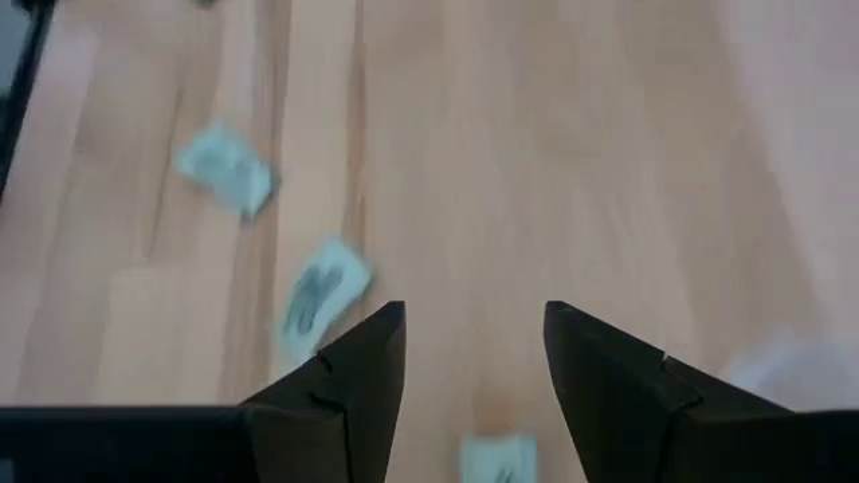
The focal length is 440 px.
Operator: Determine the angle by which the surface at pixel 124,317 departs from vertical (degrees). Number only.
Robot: 90
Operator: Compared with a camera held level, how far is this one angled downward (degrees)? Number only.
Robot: 70
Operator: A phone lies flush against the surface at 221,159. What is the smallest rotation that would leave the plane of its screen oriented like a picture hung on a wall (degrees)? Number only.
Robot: 79
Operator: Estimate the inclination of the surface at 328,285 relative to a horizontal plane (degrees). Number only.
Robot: 14
